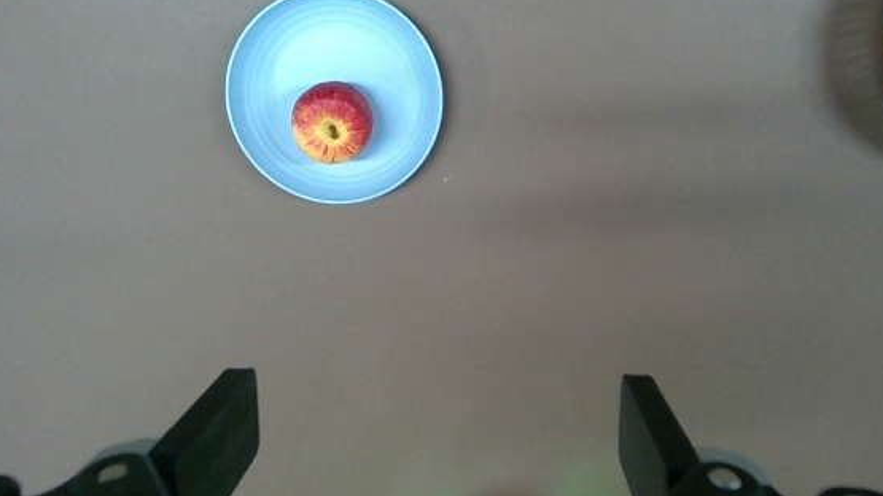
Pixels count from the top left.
Relative to the gripper's fingertips, the apple at pixel (331, 118) is positioned 117 mm left, 80 mm up and 374 mm forward.
